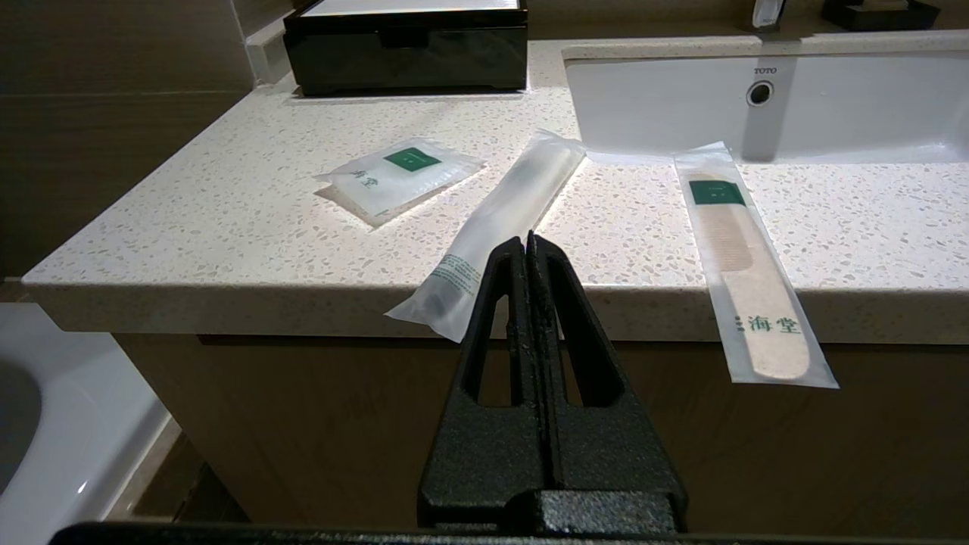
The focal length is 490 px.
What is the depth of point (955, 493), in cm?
36.1
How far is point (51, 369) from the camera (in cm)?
52.4
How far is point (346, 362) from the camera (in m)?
0.30
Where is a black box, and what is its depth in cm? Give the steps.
Position in the image: (428, 51)
Edge pixels: (287, 49), (526, 47)
Apparent size = sqrt((526 - 287)**2 + (49 - 47)**2) = 239 px
Physical size ~ 21.2 cm
Distance from the camera = focal length * physical size / apparent size = 490 * 21.2 / 239 = 43.5 cm
